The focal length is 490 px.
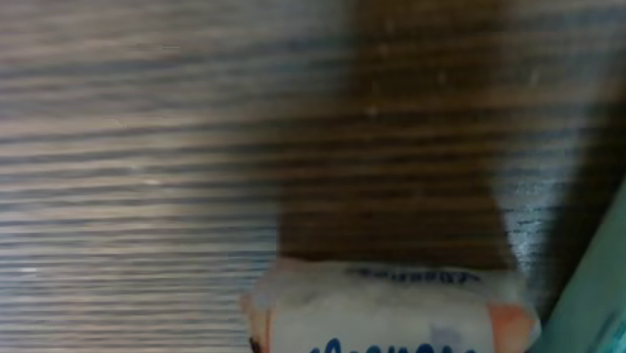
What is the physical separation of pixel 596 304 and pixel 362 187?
0.050 m

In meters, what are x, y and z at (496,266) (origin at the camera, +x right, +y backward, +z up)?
(0.038, -0.096, -0.019)

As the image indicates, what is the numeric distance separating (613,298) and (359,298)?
4.9 cm

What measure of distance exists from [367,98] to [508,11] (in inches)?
1.07

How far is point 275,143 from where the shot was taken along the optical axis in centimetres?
9.5

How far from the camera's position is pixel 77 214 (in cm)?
11.1

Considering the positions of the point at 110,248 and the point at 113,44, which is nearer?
the point at 113,44

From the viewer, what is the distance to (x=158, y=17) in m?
0.089

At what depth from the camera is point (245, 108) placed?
9.3 centimetres

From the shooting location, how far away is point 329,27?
0.274 feet

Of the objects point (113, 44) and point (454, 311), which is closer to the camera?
point (454, 311)

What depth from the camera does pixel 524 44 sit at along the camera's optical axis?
0.254 feet

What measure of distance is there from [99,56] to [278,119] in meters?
0.034

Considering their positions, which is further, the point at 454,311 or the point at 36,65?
the point at 36,65

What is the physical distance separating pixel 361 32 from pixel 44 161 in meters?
0.070

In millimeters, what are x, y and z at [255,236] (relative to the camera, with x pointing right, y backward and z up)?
(-12, -105, -13)

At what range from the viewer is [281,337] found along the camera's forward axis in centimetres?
7.2

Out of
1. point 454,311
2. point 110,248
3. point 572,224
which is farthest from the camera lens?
point 110,248

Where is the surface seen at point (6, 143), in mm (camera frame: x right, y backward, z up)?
(-61, -107, 6)

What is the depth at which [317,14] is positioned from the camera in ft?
0.272

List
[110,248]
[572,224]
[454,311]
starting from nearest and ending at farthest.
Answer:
[454,311] < [572,224] < [110,248]

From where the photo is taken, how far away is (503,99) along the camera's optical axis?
0.082 m
